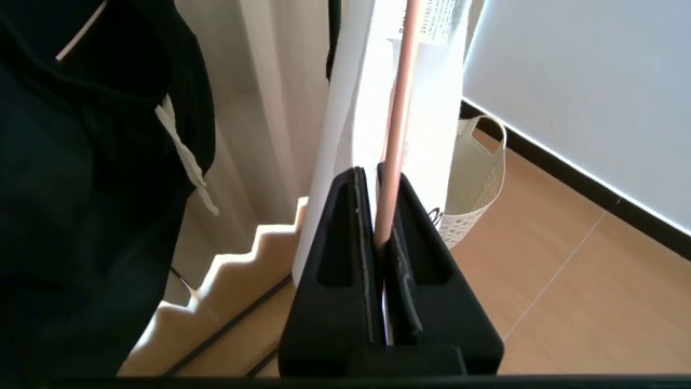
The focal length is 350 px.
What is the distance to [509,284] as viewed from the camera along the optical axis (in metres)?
1.16

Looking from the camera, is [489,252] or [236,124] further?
[489,252]

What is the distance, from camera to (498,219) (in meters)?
1.31

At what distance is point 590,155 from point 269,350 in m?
1.27

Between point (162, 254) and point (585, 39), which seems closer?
point (162, 254)

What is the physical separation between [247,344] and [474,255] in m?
0.81

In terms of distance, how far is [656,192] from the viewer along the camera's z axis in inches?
44.95

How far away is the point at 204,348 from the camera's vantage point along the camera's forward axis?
1087 millimetres

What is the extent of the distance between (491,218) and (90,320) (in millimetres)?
1268

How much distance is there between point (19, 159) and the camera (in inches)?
10.51

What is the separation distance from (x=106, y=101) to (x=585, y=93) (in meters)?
1.33

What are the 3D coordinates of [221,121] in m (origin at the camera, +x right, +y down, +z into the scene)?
(-0.286, -0.171, 0.828)

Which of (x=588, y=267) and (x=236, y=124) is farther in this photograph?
(x=588, y=267)

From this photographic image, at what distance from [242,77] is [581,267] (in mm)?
1218

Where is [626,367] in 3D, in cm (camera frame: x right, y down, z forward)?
(82.3, 50.6, 101.1)

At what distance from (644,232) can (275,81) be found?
1347 mm

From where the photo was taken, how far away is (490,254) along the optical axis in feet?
4.03

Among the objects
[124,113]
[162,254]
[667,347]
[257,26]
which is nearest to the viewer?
[124,113]

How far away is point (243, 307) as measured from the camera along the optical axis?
3.802 feet

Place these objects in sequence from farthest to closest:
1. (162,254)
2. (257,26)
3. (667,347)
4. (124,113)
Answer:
(667,347), (257,26), (162,254), (124,113)

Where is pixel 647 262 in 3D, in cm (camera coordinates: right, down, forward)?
(103.0, 23.2, 118.0)

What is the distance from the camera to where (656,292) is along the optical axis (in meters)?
1.12

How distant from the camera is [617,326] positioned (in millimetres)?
1062
